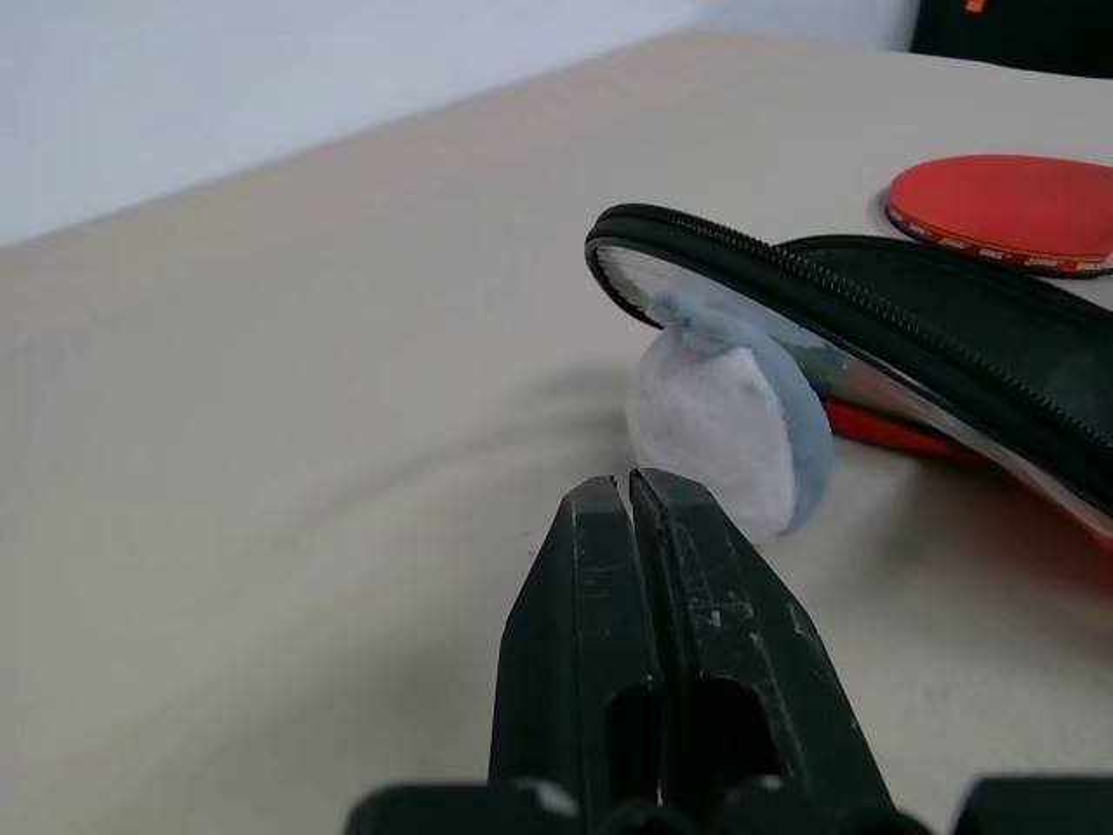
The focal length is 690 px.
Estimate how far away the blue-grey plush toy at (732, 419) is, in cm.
17.5
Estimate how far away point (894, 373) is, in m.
0.123
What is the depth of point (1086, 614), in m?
0.174
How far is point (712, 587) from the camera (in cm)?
6.8
